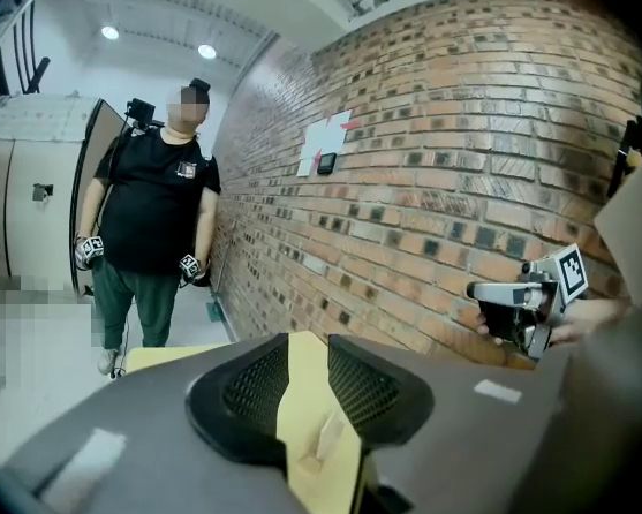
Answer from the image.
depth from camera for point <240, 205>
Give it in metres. It's roughly 1.423 metres from the lens.
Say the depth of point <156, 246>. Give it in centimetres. Looks like 57.9 centimetres.
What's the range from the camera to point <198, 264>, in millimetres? 788 millimetres from the camera.
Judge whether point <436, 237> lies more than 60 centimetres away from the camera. No
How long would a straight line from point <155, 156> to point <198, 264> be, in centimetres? I'd say 56.5 centimetres.
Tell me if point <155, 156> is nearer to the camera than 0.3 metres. No
